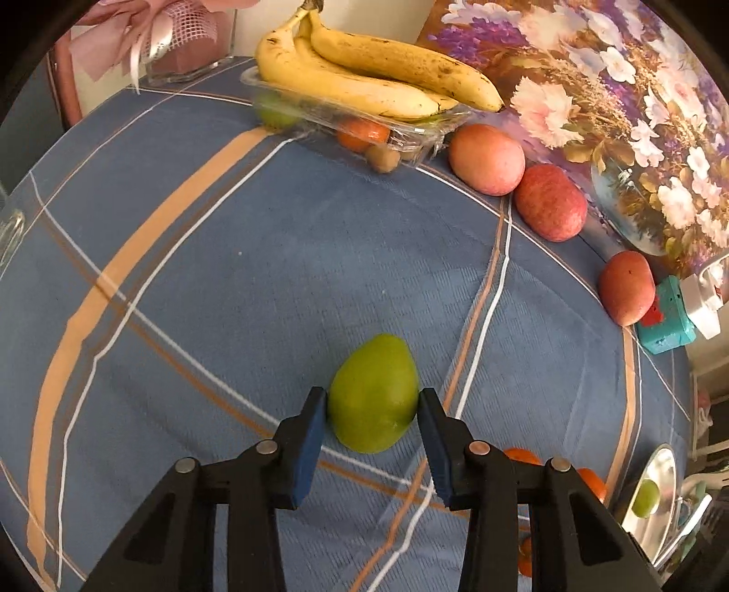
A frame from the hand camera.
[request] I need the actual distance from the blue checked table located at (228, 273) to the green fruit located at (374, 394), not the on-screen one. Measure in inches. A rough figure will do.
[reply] 4 in
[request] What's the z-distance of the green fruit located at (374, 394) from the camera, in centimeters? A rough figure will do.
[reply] 10 cm
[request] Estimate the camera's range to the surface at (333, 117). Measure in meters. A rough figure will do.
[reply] 0.17 m
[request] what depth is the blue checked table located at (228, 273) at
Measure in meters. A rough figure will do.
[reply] 0.15 m
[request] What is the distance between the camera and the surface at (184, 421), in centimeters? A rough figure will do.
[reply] 11 cm
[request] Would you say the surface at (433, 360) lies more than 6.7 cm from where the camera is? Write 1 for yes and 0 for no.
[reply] 1
